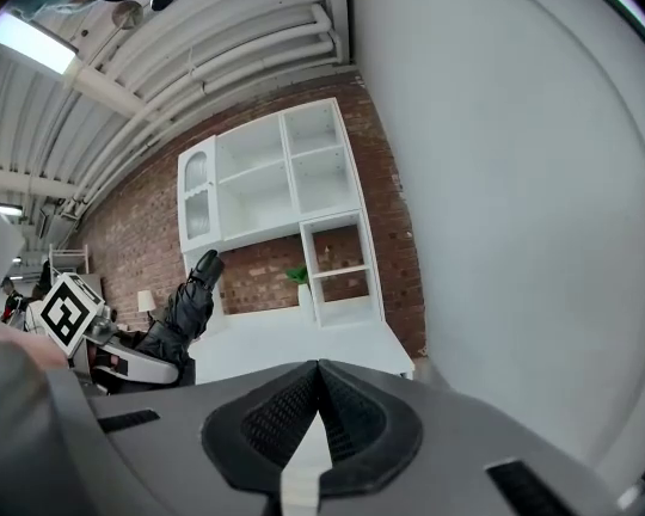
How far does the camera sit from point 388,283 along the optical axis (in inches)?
41.71

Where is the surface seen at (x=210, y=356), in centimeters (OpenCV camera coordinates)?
(-48.9, 42.6, 64.5)

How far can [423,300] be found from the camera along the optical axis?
3.381 feet

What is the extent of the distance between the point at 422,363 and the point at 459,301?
61.0 cm

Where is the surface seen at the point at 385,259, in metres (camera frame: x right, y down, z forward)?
(0.380, 0.008, 1.066)

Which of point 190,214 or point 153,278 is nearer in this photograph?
point 190,214

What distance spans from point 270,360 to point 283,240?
0.74m

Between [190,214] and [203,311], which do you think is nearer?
[203,311]

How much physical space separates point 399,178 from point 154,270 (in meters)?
2.13

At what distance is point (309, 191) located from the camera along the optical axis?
41.60 inches

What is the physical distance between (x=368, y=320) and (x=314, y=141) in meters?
1.12

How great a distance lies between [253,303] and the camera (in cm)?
116.2

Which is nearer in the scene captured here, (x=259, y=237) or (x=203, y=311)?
(x=203, y=311)

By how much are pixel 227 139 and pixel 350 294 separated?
1225 mm

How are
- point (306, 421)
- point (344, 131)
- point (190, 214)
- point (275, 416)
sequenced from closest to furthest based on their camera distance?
point (275, 416), point (306, 421), point (344, 131), point (190, 214)

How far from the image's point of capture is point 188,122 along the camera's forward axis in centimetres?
124.4

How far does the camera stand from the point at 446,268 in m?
0.74

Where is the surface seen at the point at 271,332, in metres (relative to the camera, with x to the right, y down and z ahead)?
(-0.263, 0.386, 0.869)

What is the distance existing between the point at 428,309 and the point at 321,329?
66.5 centimetres

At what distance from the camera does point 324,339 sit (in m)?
0.68

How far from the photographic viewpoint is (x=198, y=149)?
2.917ft

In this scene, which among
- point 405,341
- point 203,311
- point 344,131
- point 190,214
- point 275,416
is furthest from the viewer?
point 405,341

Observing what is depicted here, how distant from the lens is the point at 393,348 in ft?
1.67
